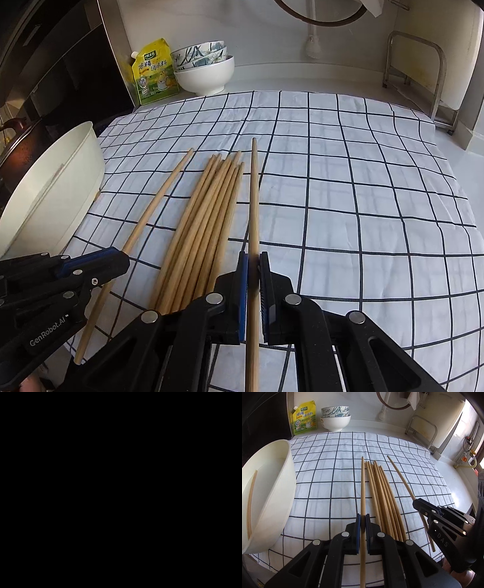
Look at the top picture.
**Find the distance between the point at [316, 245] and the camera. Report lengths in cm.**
The point at [316, 245] sits about 14.7 cm away.

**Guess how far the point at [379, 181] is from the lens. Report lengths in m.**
It's about 0.177 m away.

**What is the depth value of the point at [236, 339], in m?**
Maybe 0.060 m.

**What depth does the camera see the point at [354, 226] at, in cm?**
Roughly 15.1 cm.

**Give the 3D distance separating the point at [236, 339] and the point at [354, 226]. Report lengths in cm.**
They're about 13.6 cm apart.

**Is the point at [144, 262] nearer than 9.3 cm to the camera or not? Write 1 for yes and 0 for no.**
0

